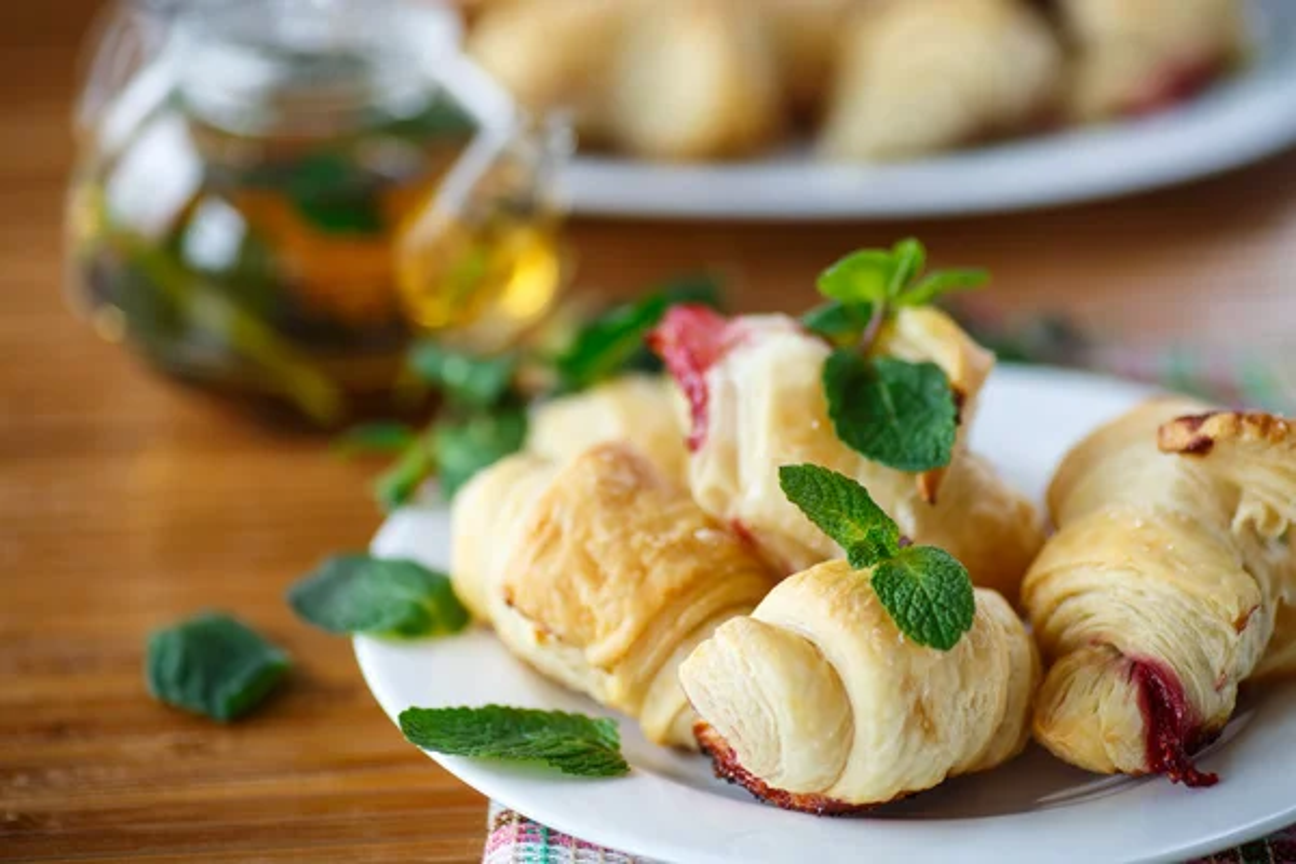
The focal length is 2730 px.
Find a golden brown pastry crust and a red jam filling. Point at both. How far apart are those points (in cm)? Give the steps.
Golden brown pastry crust: pixel (854, 696), depth ≈ 48.8 cm
Red jam filling: pixel (692, 355), depth ≈ 54.8 cm
Gap in the image plane ≈ 6.9 cm
Depth gap = 54.8 - 48.8 = 6.0 cm
Straight-line distance = sqrt(gap in the image plane^2 + depth gap^2) = sqrt(6.9^2 + 6.0^2) = 9.1 cm
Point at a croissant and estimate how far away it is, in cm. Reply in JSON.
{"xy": [795, 428], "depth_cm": 53.3}
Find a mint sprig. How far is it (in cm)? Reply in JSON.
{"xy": [886, 385], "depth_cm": 53.0}
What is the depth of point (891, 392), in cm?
52.8
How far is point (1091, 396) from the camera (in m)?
0.653
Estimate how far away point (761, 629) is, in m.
0.491
